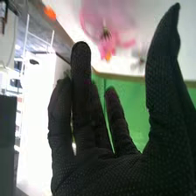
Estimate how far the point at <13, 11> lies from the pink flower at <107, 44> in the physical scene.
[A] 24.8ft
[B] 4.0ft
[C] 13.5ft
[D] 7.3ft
[D]
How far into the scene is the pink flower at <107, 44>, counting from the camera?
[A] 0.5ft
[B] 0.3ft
[A]
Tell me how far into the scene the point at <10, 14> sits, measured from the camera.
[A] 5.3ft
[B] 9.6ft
[A]
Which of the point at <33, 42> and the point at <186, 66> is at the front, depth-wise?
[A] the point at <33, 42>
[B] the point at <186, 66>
[B]
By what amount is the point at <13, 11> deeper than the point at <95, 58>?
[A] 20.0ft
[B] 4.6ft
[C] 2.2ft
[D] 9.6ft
[B]
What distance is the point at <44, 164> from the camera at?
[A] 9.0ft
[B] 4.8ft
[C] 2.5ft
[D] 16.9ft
[A]
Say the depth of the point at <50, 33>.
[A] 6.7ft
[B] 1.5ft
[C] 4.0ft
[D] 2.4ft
[A]
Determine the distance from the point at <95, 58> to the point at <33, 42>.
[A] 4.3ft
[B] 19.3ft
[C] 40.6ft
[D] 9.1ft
[D]
